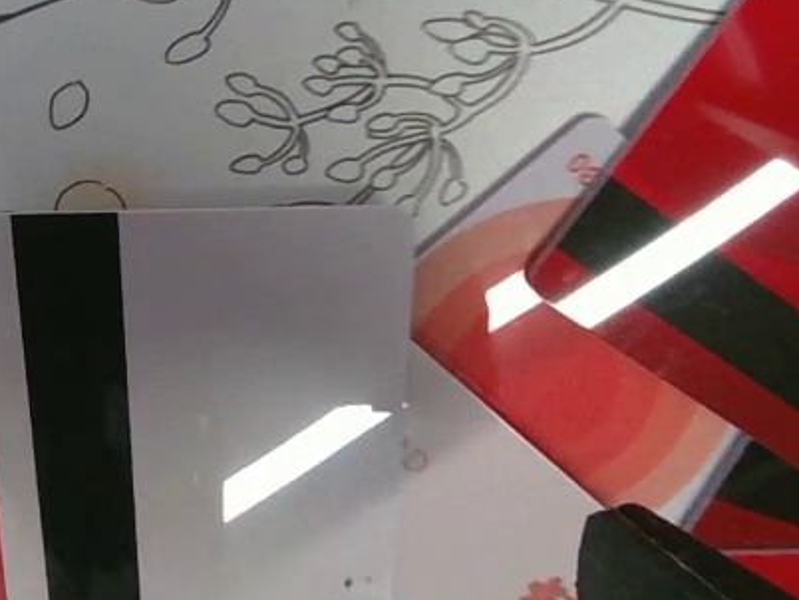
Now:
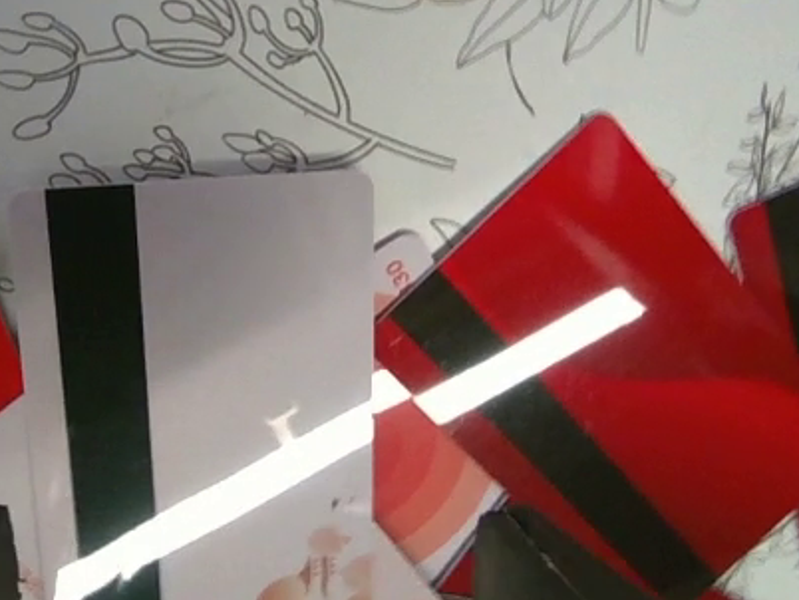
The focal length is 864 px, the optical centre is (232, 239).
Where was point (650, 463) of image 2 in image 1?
out of view
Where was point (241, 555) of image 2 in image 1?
[488, 521]
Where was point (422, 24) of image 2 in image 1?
out of view
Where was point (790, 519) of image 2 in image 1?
out of view
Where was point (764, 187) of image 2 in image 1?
out of view
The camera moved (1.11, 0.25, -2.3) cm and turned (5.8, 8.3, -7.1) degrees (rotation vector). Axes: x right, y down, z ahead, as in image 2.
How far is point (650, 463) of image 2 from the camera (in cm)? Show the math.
Same point in image 1: out of view, so can't triangulate
Depth: about 15.2 cm
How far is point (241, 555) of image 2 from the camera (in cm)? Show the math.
Same point in image 1: (488, 521)
Lens distortion: small
With the camera's turn undone = (488, 521) rotated by (-5.8, -8.3, 7.1) degrees = (322, 634)
Disparity in x = 322 - 241 = 81 px
Pixels from centre = 322 - 232 = 90 px
Depth = (focal length * move right - pixels from centre * move ahead) / disparity = (864 * 1.11 - 90 * (-2.3)) / 81 = (959.04 - (-207)) / 81 = 1166.04 / 81 = 14.4 cm
